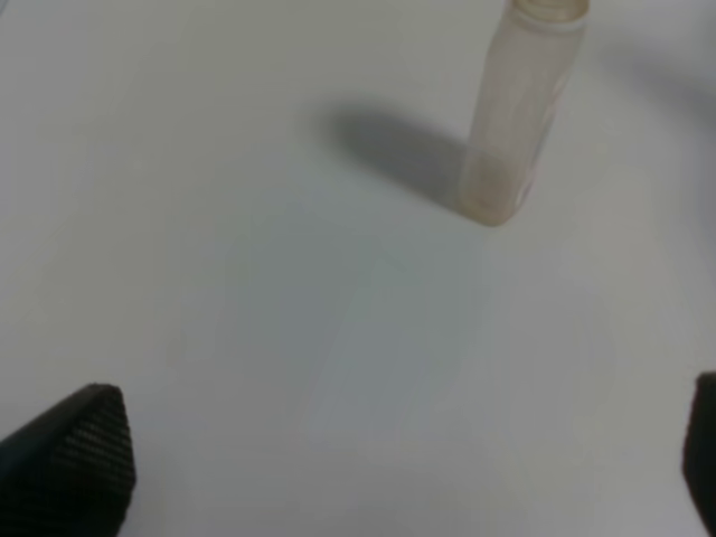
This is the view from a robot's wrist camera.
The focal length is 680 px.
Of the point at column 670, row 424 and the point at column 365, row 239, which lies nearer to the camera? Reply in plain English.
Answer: In this photo, of the point at column 670, row 424 and the point at column 365, row 239, the one closer to the camera is the point at column 670, row 424.
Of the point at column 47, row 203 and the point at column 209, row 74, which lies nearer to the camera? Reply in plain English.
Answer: In this photo, of the point at column 47, row 203 and the point at column 209, row 74, the one closer to the camera is the point at column 47, row 203.
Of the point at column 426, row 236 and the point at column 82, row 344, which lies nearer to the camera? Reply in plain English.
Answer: In this photo, of the point at column 426, row 236 and the point at column 82, row 344, the one closer to the camera is the point at column 82, row 344.
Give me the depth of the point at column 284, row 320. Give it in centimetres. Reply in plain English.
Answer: The camera sees the point at column 284, row 320 at a depth of 41.2 cm.
